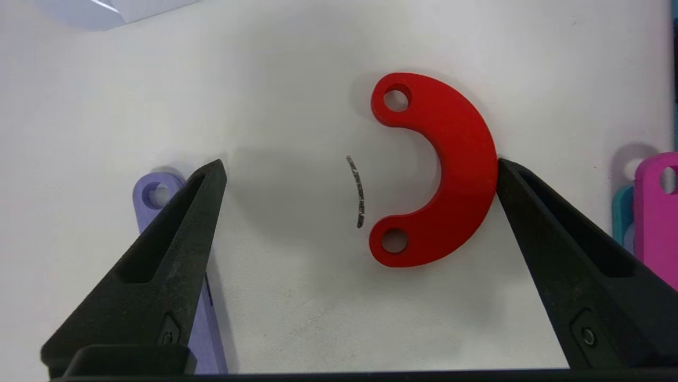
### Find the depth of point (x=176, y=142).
133 millimeters

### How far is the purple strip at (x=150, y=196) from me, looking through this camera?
129 millimeters

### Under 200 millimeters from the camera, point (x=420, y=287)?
Yes

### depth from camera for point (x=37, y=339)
136 millimeters

